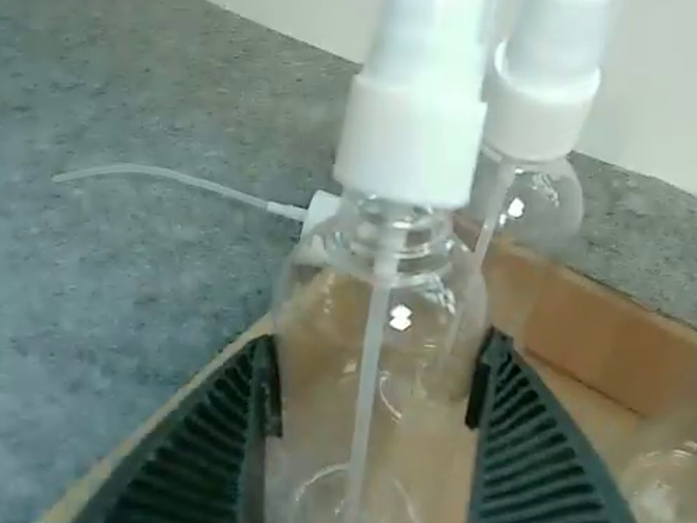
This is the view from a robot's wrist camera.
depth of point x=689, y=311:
24.8 cm
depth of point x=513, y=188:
13.6 cm
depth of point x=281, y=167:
29.0 cm
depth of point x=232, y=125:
30.9 cm
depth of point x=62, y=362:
20.5 cm
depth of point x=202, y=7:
39.9 cm
